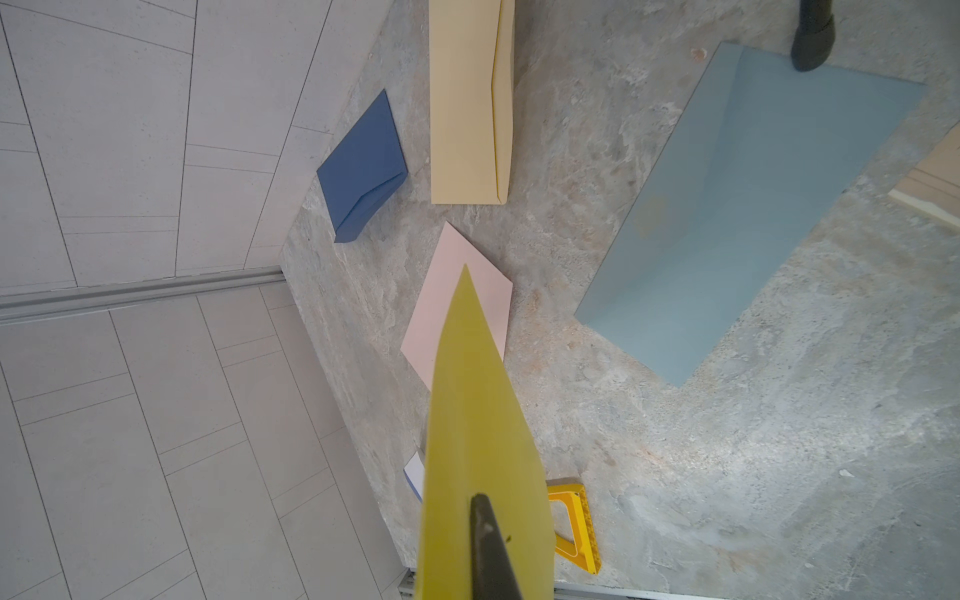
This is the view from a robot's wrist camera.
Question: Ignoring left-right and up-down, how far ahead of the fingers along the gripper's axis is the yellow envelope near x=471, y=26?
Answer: Around 38.7 cm

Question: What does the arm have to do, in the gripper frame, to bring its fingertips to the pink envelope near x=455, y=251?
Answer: Left 1.7 cm; down 3.6 cm; forward 36.9 cm

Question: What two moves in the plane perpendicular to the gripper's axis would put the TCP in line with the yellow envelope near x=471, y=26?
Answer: Right 0.3 cm; up 18.8 cm

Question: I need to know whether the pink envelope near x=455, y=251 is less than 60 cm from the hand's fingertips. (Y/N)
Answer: Y

